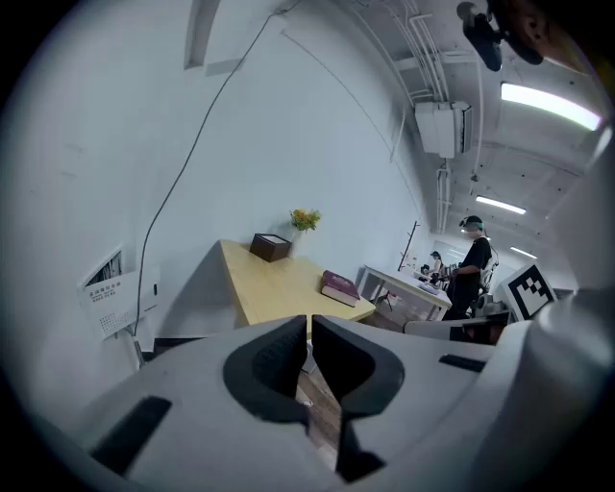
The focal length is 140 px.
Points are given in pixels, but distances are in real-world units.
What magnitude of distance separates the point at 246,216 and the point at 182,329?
2.552 ft

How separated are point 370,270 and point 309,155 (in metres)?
1.369

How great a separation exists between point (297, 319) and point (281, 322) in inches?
0.49

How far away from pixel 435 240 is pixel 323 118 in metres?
5.414

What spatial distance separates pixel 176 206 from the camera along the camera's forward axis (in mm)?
495

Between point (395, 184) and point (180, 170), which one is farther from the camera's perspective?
point (395, 184)

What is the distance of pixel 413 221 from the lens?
98.71 inches

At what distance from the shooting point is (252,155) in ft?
2.080

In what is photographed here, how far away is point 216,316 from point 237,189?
74.6 centimetres

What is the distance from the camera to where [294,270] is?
69.4cm

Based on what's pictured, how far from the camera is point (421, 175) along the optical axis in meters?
2.258

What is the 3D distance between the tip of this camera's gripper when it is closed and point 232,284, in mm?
365

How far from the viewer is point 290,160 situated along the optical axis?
30.25 inches

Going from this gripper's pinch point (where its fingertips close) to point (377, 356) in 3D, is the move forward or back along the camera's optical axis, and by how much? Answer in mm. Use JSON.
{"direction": "back", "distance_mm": 56}

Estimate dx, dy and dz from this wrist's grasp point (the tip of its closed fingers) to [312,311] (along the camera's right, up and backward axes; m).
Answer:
(0.010, -0.149, -0.311)

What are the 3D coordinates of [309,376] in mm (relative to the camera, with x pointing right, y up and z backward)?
(23, -960, -853)

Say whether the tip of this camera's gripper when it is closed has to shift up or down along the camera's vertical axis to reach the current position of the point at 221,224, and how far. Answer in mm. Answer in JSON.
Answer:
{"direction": "up", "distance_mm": 160}

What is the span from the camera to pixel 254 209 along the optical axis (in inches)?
28.93

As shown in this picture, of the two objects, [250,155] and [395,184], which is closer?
[250,155]

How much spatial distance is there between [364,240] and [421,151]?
92.44 inches

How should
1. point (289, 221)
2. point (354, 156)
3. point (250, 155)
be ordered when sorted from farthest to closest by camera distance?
1. point (354, 156)
2. point (289, 221)
3. point (250, 155)

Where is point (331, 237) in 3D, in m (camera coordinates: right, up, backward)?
(0.198, 0.066, -1.173)

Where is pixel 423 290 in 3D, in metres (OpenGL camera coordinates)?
(1.182, -0.456, -1.206)

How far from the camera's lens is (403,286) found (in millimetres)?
1340

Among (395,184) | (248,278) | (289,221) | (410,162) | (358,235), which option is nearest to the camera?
(248,278)

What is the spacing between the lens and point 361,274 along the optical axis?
5.637 ft
